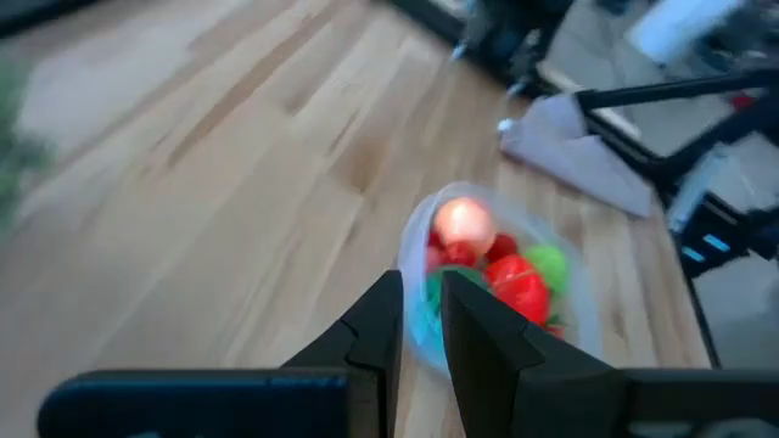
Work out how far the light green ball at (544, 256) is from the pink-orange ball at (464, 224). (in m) The vector from the light green ball at (544, 256) to the pink-orange ball at (464, 224) has a length of 0.083m.
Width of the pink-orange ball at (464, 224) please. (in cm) Measured across, the pink-orange ball at (464, 224) comes to 5.1cm.
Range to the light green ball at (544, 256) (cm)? The distance from the camera to the light green ball at (544, 256) is 34.0cm.
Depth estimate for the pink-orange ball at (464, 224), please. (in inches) In this image, the depth of the pink-orange ball at (464, 224) is roughly 12.4in.
